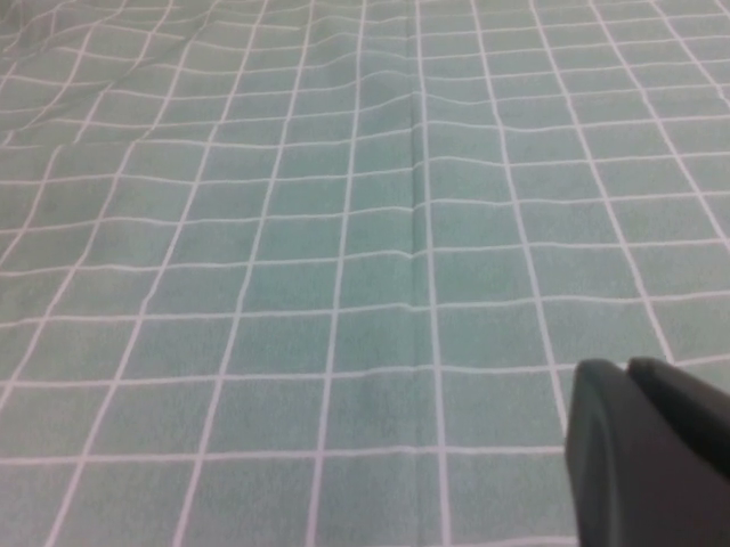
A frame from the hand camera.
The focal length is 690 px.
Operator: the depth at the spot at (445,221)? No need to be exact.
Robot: Approximately 0.34 m.
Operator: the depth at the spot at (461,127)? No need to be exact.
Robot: Approximately 0.41 m.
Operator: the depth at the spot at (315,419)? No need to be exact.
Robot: Approximately 0.26 m.
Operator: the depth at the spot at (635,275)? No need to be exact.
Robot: Approximately 0.30 m.
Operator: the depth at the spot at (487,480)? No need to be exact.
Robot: Approximately 0.23 m.
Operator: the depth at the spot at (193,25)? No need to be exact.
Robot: Approximately 0.59 m.
